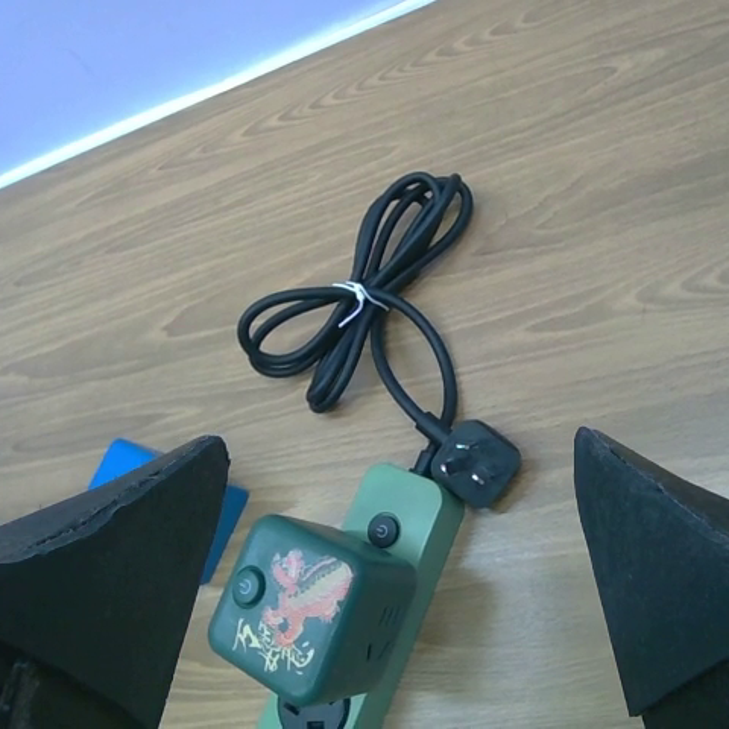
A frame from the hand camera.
<question>What does the plug at column 474, row 463 measure across, in inches?</question>
<answer>1.4 inches</answer>
<question>How far away does the plug at column 474, row 463 sit from the point where this was shot?
Options: 18.2 inches | 11.0 inches | 6.7 inches</question>
<answer>11.0 inches</answer>
